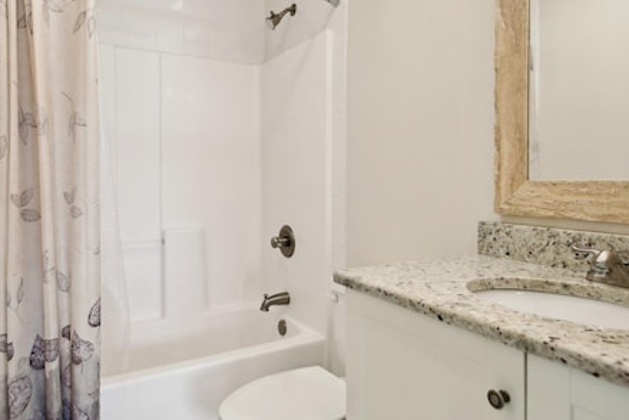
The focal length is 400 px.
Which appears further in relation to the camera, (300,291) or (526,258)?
(300,291)

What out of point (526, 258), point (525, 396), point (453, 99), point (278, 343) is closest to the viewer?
point (525, 396)

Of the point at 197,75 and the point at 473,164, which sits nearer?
the point at 473,164

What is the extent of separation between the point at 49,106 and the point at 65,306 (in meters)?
0.64

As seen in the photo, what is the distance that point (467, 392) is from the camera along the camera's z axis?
2.30 ft

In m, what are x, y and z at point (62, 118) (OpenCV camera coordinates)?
(-0.84, -0.31, 1.23)

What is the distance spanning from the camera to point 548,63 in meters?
1.05

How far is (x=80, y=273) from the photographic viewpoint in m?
1.22

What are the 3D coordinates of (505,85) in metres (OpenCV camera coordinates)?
(0.52, -0.34, 1.11)

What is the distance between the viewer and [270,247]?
7.73 feet

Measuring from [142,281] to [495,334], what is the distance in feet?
6.20

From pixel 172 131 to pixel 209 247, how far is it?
697 mm

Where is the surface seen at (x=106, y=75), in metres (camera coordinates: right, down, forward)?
(-1.06, -0.69, 1.89)

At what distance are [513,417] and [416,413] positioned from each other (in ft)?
0.69

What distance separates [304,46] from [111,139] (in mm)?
1095

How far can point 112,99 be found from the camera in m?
1.92

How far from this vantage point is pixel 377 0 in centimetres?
153

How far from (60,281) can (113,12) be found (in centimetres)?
143

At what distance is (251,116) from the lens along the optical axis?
7.74 feet

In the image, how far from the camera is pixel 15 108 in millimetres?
1110

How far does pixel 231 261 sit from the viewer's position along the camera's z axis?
92.7 inches

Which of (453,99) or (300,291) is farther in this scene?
(300,291)

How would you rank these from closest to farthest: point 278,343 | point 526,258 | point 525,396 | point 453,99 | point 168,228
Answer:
point 525,396 < point 526,258 < point 453,99 < point 278,343 < point 168,228
